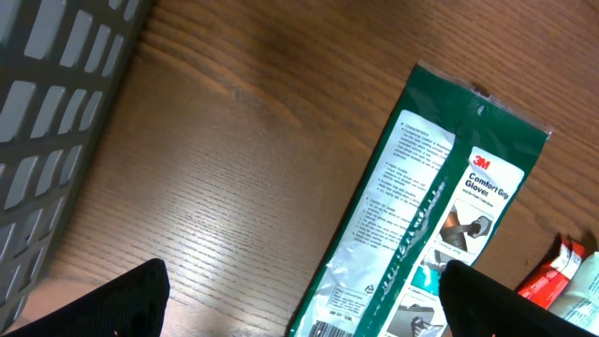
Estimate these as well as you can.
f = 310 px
> Looking at this photo directly, which side of the picture is the long green pack on, right or left?
right
> Would pushing the packet located at (x=544, y=285) toward the gripper mean moving it leftward in the camera's view?
yes
> Of two statements, 'the long green pack is left of the centre' and 'the long green pack is right of the centre', which is false, the second or the first?
the first
